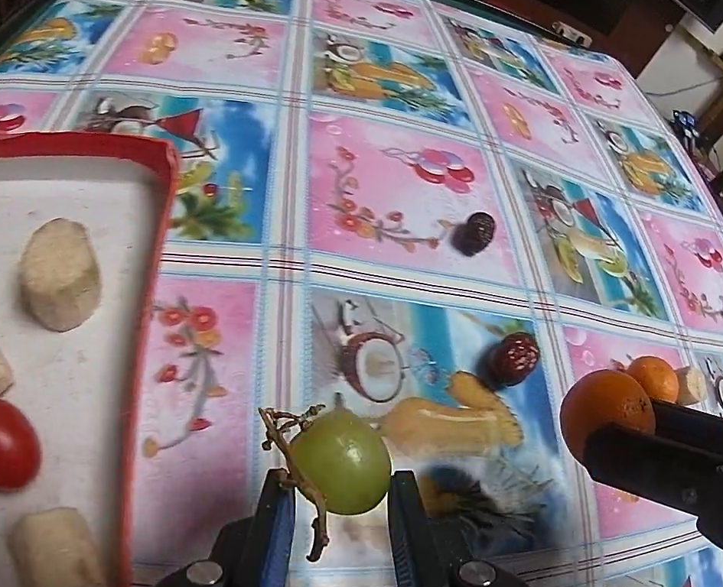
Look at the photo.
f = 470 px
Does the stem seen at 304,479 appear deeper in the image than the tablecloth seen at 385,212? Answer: No
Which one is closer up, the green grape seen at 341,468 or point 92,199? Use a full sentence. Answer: Of the green grape seen at 341,468 and point 92,199, the one in front from the camera's view is the green grape seen at 341,468.
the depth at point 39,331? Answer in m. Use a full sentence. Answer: The z-distance from the camera to point 39,331 is 0.162 meters.
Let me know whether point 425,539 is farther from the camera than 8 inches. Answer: No
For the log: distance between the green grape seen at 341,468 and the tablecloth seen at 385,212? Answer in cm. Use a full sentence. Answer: In the real scene, the green grape seen at 341,468 and the tablecloth seen at 385,212 are separated by 17.4 centimeters, point to point.
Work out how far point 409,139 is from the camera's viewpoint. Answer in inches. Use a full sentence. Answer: Point 409,139 is at a depth of 12.0 inches.
